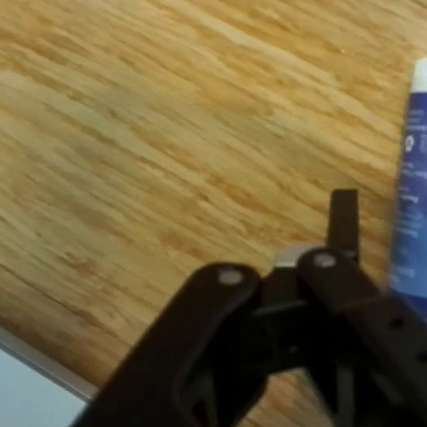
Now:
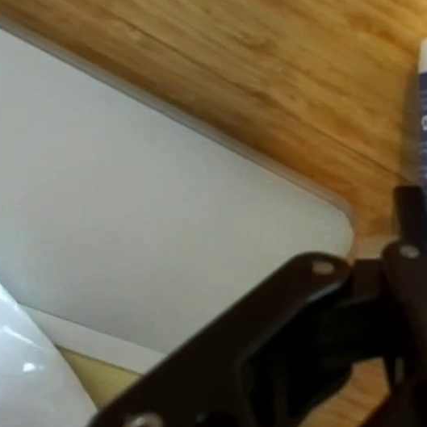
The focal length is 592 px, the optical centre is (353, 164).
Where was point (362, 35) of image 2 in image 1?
[173, 253]
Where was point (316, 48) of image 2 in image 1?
[131, 265]
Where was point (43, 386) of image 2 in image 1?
out of view
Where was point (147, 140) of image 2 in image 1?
out of view
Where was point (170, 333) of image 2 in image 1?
out of view
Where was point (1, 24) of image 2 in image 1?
out of view
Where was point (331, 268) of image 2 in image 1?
on the gripper
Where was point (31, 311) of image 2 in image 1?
out of view
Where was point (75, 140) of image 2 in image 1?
out of view
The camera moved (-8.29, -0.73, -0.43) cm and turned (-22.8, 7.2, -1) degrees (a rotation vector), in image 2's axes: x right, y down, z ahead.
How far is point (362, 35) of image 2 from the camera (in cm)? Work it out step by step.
Same point in image 1: (173, 253)
Lens distortion: small
Without the rotation = (173, 253) rotated by (22.8, -7.2, 1) degrees = (83, 8)
Shift in x = 83 - 362 = -279 px
Pixels from centre = 83 - 353 = -270 px
Depth = (focal length * move right - pixels from centre * move ahead) / shift = (592 * (-8.29) - (-270) * (-0.43)) / (-279) = (-4907.68 - 116.1) / (-279) = -5023.78 / (-279) = 18.0 cm
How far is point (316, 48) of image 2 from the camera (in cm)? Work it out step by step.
Same point in image 1: (131, 265)
Lens distortion: small
Without the rotation = (131, 265) rotated by (22.8, -7.2, 1) degrees = (37, 20)
Shift in x = 37 - 316 = -279 px
Pixels from centre = 37 - 353 = -316 px
Depth = (focal length * move right - pixels from centre * move ahead) / shift = (592 * (-8.29) - (-316) * (-0.43)) / (-279) = (-4907.68 - 135.88) / (-279) = -5043.56 / (-279) = 18.1 cm
